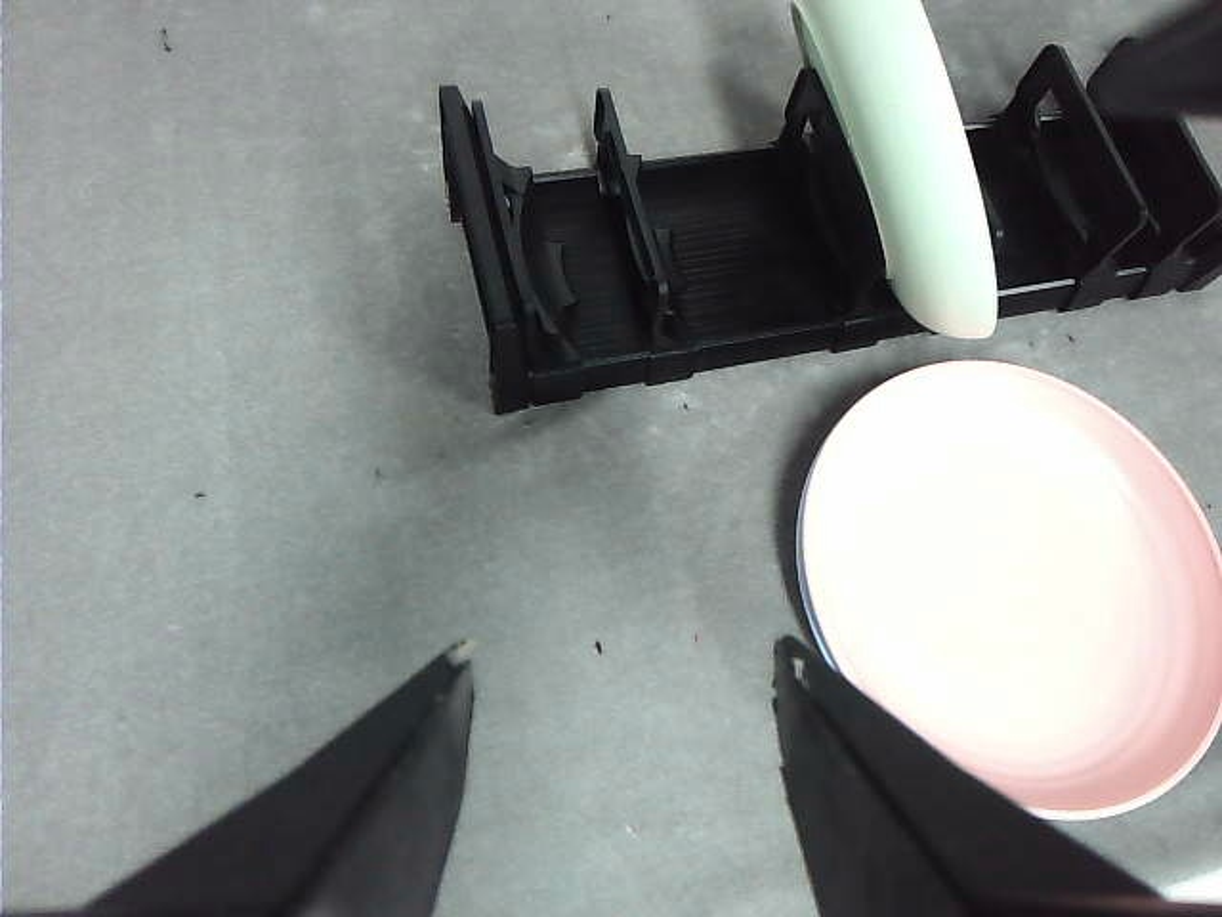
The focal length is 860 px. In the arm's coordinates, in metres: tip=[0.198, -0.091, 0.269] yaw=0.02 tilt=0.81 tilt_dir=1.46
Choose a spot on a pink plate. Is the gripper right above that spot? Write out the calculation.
Pink plate: pixel (1012, 575)
Where the gripper would land: (548, 799)
Gap right in the image ≈ 0.211 m
Gap up in the image ≈ 0.097 m
Image right, in the arm's axes = (cos(yaw), sin(yaw)) = (cos(0.02), sin(0.02)) = (1.000, 0.020)
Image up, in the arm's axes = (-sin(yaw), cos(yaw)) = (-0.020, 1.000)
Move = gap right * image right + gap up * image up = 0.211 * (1.000, 0.020) + 0.097 * (-0.020, 1.000) = (0.209, 0.101) m
Goal = tip + move = (0.198, -0.091) + (0.209, 0.101) = (0.407, 0.010) m
Distance to move = sqrt(0.209^2 + 0.101^2) = 0.232 m
Lined up (within 0.02 m)? 0.232 >= 0.02, so no
